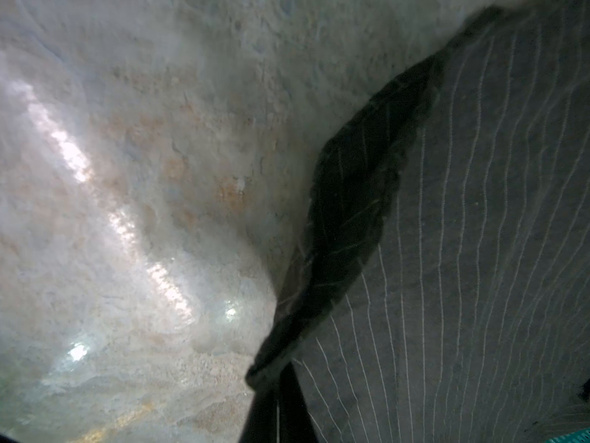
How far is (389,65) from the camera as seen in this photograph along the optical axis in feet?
0.306

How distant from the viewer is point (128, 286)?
9.2cm

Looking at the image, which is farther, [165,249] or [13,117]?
[165,249]

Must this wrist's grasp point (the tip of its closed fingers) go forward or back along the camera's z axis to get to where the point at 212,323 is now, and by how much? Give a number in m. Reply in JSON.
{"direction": "forward", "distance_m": 0.022}

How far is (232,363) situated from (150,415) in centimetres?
5.1

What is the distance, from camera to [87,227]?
3.07 inches

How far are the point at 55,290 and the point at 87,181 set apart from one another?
0.139 ft

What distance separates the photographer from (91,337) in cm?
9.5

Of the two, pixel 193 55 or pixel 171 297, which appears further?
pixel 171 297

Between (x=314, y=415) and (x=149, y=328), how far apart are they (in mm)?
135

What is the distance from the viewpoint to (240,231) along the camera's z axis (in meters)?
0.100

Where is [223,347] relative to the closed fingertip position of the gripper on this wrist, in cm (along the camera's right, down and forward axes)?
(-2.8, 0.8, 3.1)

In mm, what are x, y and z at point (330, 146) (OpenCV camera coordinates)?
(13, -27, 98)

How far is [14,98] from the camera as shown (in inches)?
2.34

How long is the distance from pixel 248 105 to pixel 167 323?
9.2cm

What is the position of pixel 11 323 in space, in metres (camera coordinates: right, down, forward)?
(-0.104, 0.035, 0.081)

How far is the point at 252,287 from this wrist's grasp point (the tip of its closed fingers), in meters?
0.034

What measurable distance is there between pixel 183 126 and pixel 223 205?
0.095 ft

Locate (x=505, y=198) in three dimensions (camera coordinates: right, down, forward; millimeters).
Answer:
(102, -10, 130)

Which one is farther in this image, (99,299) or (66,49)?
(99,299)

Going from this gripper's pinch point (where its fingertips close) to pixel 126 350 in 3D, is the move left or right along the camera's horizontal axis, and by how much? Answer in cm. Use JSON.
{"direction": "left", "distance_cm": 6.7}

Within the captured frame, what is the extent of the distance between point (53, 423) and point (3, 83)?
0.138 m

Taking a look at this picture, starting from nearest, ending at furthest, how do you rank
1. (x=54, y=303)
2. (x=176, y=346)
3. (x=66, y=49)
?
(x=66, y=49), (x=54, y=303), (x=176, y=346)

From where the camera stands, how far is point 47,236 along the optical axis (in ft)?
0.245

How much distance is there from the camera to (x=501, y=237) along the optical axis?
143 mm

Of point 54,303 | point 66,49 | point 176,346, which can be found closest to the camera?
point 66,49

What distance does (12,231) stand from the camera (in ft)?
0.231
